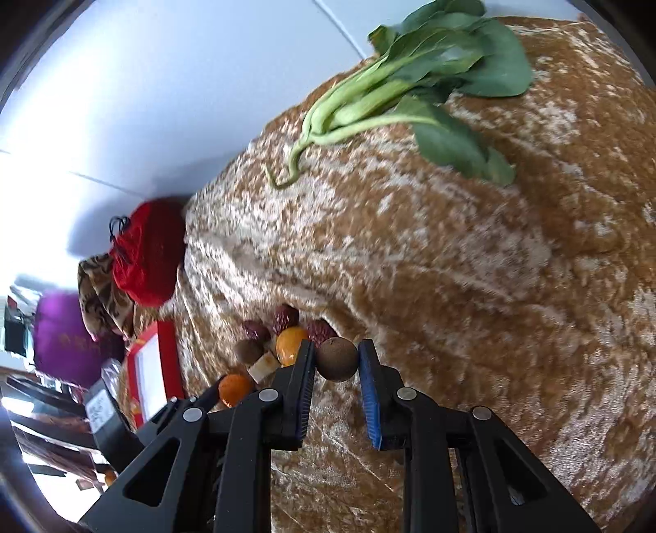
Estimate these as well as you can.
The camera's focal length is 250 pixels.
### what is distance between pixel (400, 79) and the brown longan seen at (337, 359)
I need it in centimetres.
18.9 centimeters

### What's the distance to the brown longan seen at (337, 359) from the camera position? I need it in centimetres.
11.0 centimeters

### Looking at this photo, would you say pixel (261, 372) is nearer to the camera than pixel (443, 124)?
no

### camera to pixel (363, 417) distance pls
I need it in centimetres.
14.3 centimeters

